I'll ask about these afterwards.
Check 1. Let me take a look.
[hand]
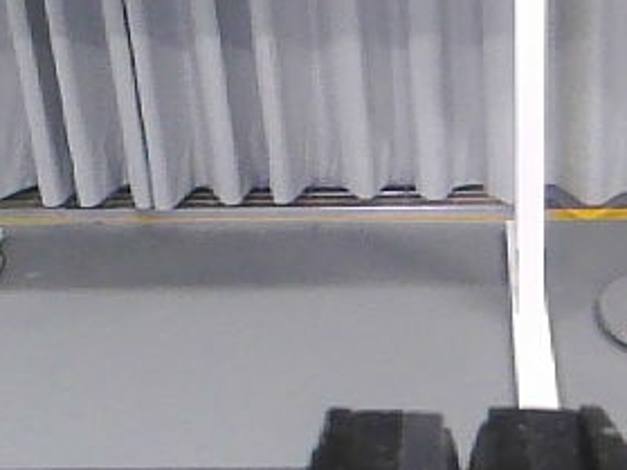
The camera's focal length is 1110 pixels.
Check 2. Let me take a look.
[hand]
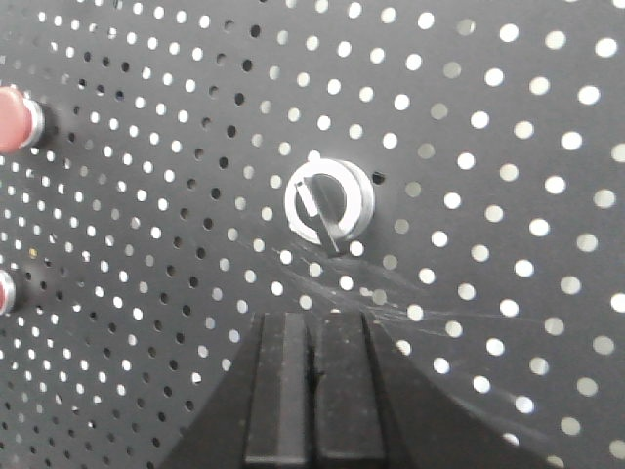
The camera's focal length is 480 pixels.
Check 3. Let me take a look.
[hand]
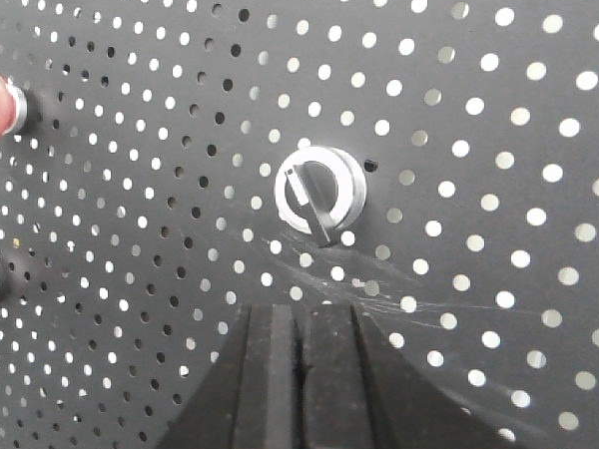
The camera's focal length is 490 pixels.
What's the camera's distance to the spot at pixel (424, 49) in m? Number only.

0.20

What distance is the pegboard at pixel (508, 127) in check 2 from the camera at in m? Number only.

0.20

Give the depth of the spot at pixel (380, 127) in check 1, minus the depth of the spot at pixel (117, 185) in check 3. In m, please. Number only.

1.95

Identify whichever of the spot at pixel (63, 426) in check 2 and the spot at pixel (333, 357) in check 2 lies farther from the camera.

spot at pixel (63, 426) in check 2

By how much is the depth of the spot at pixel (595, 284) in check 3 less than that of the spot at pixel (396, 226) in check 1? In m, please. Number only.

2.04

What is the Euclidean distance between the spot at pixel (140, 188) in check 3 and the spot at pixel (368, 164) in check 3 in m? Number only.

0.13

